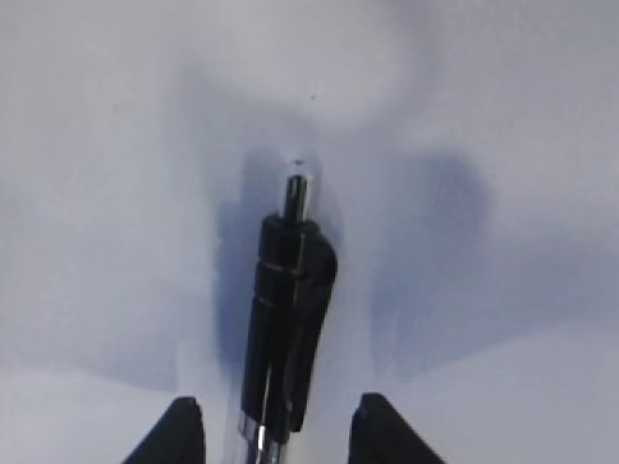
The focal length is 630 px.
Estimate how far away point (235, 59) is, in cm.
11.6
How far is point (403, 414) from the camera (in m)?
0.144
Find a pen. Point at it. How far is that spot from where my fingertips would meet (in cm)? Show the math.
Where the fingertips would meet: pixel (272, 414), depth ≈ 12.1 cm
Pen: pixel (274, 423), depth ≈ 13.4 cm
Forward = object depth - fingertip depth = 13.4 - 12.1 = 1.3 cm
Right of the fingertips ≈ 0.0 cm
Down from the fingertips ≈ 0.5 cm
Straight-line distance = √(forward² + right² + down²) = √(1.3² + 0.0² + 0.5²) = 1.4 cm
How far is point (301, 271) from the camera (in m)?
0.121
